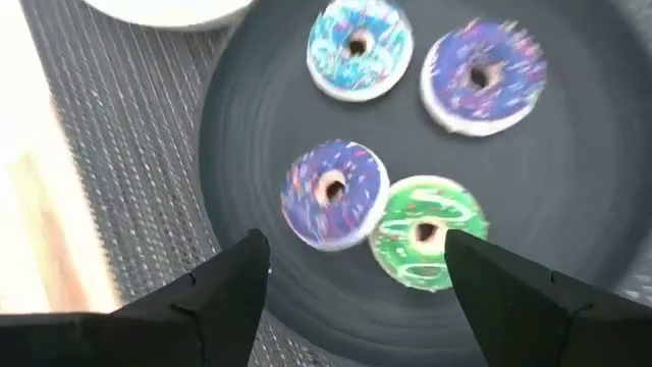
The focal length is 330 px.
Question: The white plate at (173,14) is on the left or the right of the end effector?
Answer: Left

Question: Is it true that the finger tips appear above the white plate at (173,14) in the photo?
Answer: No

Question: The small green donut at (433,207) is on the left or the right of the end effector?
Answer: Right

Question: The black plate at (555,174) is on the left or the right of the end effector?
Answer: Right

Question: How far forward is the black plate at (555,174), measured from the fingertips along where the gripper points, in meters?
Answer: Approx. 0.04 m

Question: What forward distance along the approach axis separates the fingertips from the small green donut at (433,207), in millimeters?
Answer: Approx. 34 mm

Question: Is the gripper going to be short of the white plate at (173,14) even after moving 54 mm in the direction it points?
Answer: Yes

